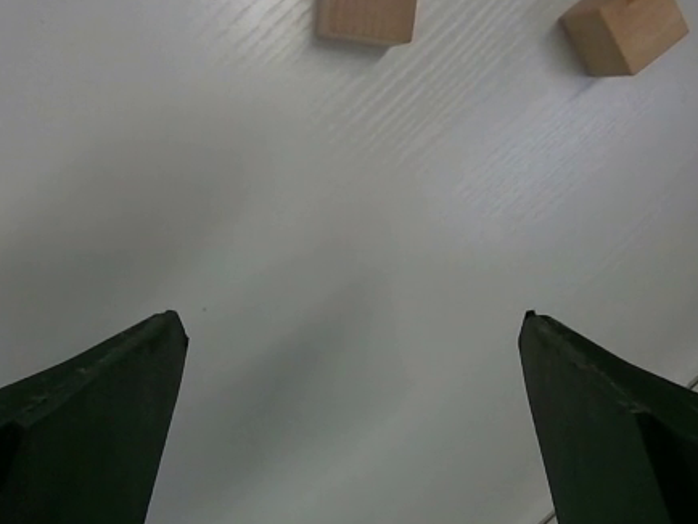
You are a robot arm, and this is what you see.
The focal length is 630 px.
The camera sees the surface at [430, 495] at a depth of 30.0 cm.
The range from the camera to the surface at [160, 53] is 22.9 cm.
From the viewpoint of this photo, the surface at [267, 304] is 26.1 cm away.
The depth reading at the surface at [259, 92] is 23.8 cm.
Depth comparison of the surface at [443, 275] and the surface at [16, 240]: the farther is the surface at [443, 275].
